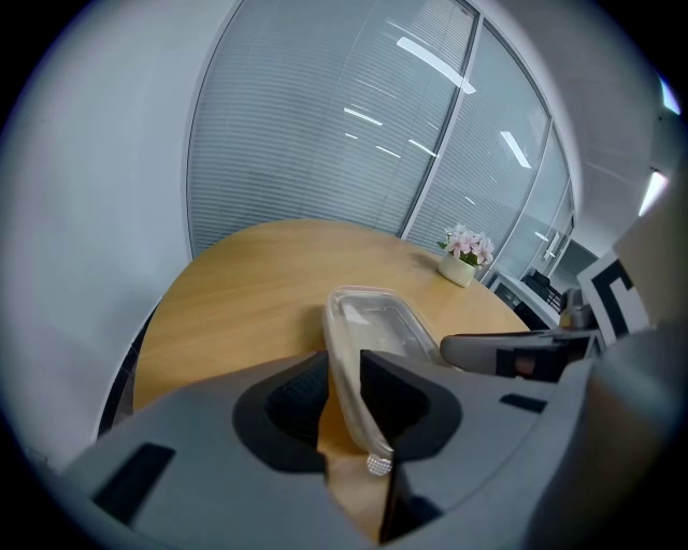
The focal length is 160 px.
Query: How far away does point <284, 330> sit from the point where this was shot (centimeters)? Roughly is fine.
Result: 16 cm.
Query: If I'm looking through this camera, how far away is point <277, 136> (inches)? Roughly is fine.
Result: 19 in.
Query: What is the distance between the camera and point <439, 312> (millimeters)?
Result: 299 mm.
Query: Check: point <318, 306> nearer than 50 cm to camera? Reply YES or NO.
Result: YES.
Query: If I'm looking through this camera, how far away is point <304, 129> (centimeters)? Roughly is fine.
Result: 48 cm.
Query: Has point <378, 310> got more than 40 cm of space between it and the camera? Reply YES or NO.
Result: NO.
